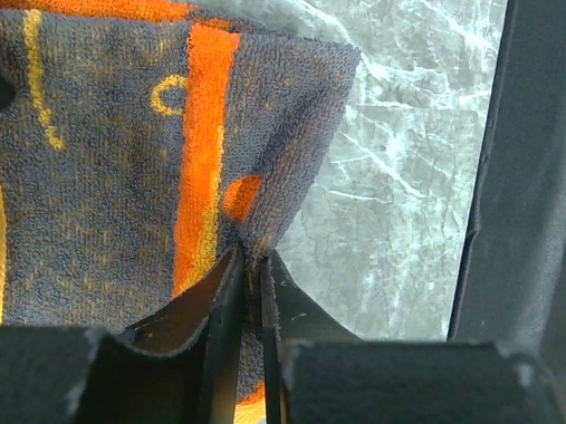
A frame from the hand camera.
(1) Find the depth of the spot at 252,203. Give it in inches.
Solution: 5.6 inches
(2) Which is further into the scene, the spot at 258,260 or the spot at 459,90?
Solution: the spot at 459,90
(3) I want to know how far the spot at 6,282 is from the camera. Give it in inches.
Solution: 5.5 inches
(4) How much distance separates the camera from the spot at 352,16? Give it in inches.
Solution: 6.7 inches
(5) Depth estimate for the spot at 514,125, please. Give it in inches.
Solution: 8.4 inches
